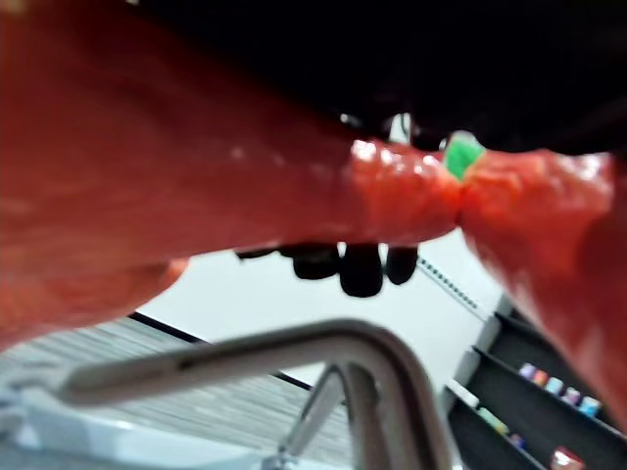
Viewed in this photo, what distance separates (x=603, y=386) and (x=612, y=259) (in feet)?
0.101

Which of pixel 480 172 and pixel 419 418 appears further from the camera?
pixel 480 172

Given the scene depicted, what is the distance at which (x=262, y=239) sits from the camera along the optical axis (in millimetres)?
65

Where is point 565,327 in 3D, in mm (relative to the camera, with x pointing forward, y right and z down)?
(76, 63, 21)

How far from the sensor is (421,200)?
0.294ft

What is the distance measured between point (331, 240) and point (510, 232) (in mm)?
55

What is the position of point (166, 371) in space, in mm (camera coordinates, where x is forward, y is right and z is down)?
(97, -51, 42)

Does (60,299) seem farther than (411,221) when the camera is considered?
No

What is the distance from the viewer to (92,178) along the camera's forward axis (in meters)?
0.041

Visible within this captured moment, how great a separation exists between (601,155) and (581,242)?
2.1 cm

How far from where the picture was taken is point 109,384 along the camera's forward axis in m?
0.108

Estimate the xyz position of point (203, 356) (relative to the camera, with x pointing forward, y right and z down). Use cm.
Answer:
(9.4, -3.7, 3.6)

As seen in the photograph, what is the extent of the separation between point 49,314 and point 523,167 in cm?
13.4

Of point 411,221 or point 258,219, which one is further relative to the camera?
point 411,221

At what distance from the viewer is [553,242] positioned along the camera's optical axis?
0.079 m

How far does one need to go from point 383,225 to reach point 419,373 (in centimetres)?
4.1

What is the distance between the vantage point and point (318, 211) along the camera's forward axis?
2.73 inches

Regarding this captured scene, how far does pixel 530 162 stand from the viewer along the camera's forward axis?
9.0cm

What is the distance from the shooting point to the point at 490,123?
6.2 centimetres

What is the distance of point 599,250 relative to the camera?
7.1cm
